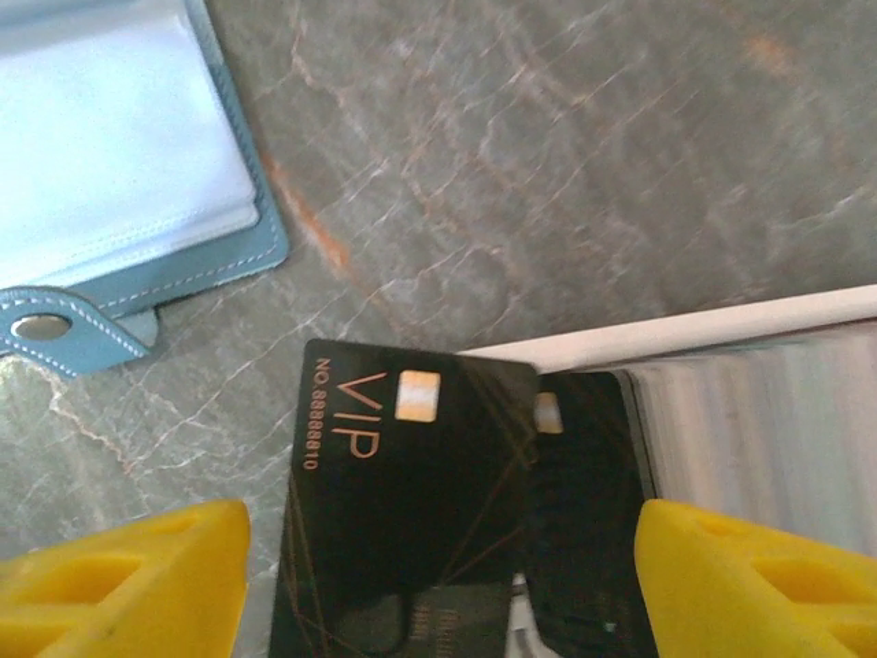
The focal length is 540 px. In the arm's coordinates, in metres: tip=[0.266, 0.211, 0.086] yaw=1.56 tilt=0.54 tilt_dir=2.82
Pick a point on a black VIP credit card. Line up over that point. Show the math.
Black VIP credit card: pixel (398, 454)
Going straight down, the gripper lands at: (423, 487)
Gap right in the picture: about -0.006 m
Gap up in the picture: about 0.008 m
Picture right, in the arm's axes = (cos(yaw), sin(yaw)) = (cos(1.56), sin(1.56)) = (0.011, 1.000)
Picture up, in the arm's axes = (-sin(yaw), cos(yaw)) = (-1.000, 0.011)
Move = gap right * picture right + gap up * picture up = -0.006 * (0.011, 1.000) + 0.008 * (-1.000, 0.011) = (-0.008, -0.006) m
New position = tip + move = (0.266, 0.211) + (-0.008, -0.006) = (0.258, 0.205) m
Length of the move = sqrt((-0.008)^2 + (-0.006)^2) = 0.010 m
Lined up to begin with (within 0.02 m)? 0.010 < 0.02, so yes
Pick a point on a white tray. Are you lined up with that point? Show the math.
White tray: pixel (685, 332)
Going straight down, the gripper lands at: (423, 487)
Gap right in the picture: about 0.066 m
Gap up in the picture: about 0.036 m
Picture right, in the arm's axes = (cos(yaw), sin(yaw)) = (cos(1.56), sin(1.56)) = (0.011, 1.000)
Picture up, in the arm's axes = (-sin(yaw), cos(yaw)) = (-1.000, 0.011)
Move = gap right * picture right + gap up * picture up = 0.066 * (0.011, 1.000) + 0.036 * (-1.000, 0.011) = (-0.035, 0.066) m
New position = tip + move = (0.266, 0.211) + (-0.035, 0.066) = (0.231, 0.277) m
Length of the move = sqrt((-0.035)^2 + 0.066^2) = 0.075 m
Lined up (within 0.02 m)? 0.075 >= 0.02, so no
